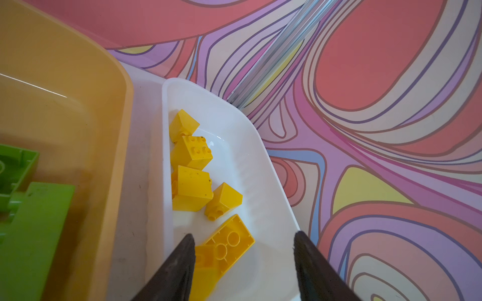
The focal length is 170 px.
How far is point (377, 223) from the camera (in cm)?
28.5
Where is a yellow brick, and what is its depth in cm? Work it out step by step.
Pixel: (191, 154)
Edges: (190, 167), (193, 136)
Size in the image = √((193 − 190)² + (167 − 136)²) = 31 px
Actual size ≈ 3.7 cm
Depth = focal length × actual size / size in the image = 170 × 3.7 / 31 = 20.3 cm
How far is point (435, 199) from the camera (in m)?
0.245
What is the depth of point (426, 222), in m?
0.249
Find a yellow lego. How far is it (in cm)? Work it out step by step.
Pixel: (226, 200)
Edges: (205, 215), (235, 190)
Size in the image = √((235 − 205)² + (215 − 190)²) = 39 px
Actual size ≈ 4.5 cm
Depth = focal length × actual size / size in the image = 170 × 4.5 / 39 = 19.6 cm
